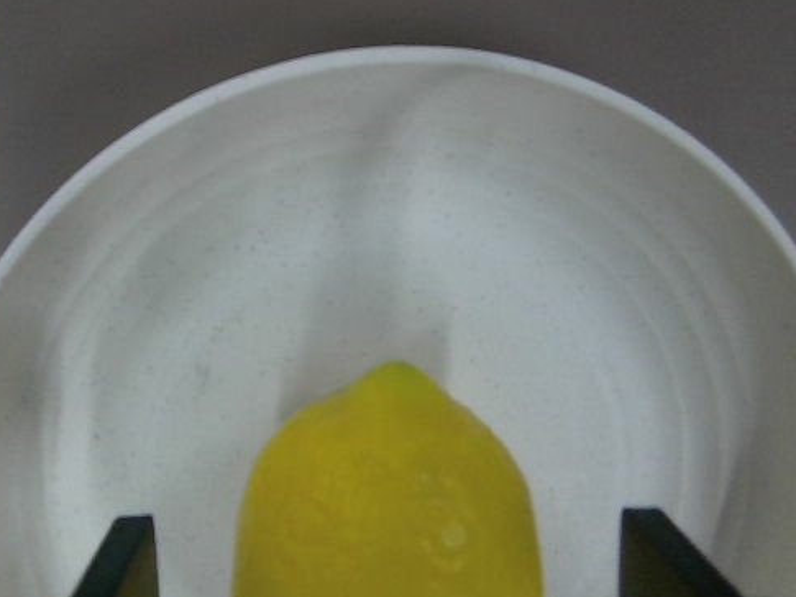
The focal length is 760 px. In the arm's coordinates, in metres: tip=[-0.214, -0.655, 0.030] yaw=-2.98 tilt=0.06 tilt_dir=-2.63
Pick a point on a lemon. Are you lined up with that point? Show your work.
Lemon: at (386, 537)
Going straight down, the gripper lands at: (382, 528)
Error right in the image ≈ -0.003 m
Error up in the image ≈ 0.014 m
Image right, in the arm's axes = (cos(yaw), sin(yaw)) = (cos(-2.98), sin(-2.98)) = (-0.987, -0.161)
Image up, in the arm's axes = (-sin(yaw), cos(yaw)) = (0.161, -0.987)
Move = error right × image right + error up × image up = -0.003 × (-0.987, -0.161) + 0.014 × (0.161, -0.987) = (0.005, -0.013) m
New position = tip + move = (-0.214, -0.655) + (0.005, -0.013) = (-0.209, -0.668) m
Length of the move = √(0.005² + (-0.013)²) = 0.014 m
Lined up (within 0.02 m)? 0.014 < 0.02, so yes
